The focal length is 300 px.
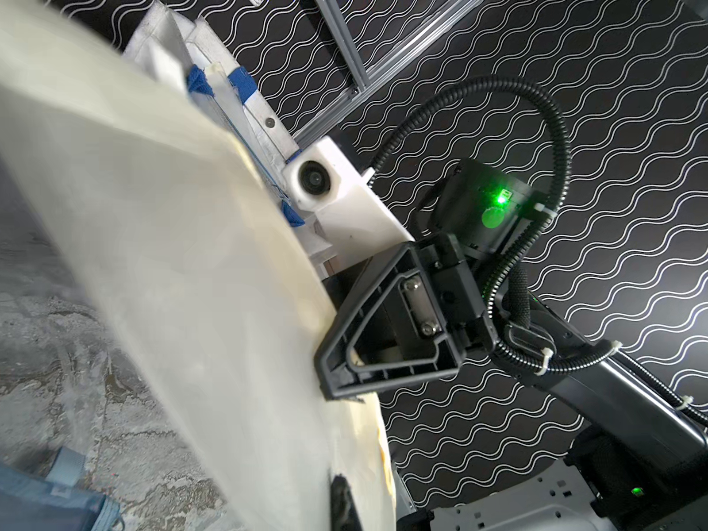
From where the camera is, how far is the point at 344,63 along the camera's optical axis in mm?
670

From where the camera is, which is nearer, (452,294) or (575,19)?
(452,294)

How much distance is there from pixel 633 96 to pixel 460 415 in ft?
2.106

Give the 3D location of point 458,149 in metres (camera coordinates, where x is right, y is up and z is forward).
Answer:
(0.222, 0.236, 0.648)

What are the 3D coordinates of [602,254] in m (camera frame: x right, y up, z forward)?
(0.446, 0.020, 0.571)

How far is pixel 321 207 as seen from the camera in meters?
0.164

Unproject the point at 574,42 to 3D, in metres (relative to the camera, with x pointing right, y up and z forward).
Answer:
(0.428, 0.407, 0.592)

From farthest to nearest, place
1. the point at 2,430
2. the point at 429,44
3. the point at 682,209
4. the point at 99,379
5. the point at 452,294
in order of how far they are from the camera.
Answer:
the point at 429,44 → the point at 682,209 → the point at 99,379 → the point at 2,430 → the point at 452,294

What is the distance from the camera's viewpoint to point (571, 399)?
0.272 metres

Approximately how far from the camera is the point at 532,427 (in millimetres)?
583

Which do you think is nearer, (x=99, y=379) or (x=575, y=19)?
(x=99, y=379)

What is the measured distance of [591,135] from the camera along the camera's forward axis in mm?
580

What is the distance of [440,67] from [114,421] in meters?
0.782

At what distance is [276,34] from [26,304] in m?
0.569

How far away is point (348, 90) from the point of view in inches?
27.58

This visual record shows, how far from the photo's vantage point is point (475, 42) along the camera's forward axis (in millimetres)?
638

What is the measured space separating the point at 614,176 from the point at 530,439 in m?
0.474

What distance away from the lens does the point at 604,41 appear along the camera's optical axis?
0.577 metres

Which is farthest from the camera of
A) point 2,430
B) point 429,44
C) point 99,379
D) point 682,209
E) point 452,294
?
point 429,44

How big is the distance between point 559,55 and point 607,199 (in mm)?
283

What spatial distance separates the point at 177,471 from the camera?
0.291 meters

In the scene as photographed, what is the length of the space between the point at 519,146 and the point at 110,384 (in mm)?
739
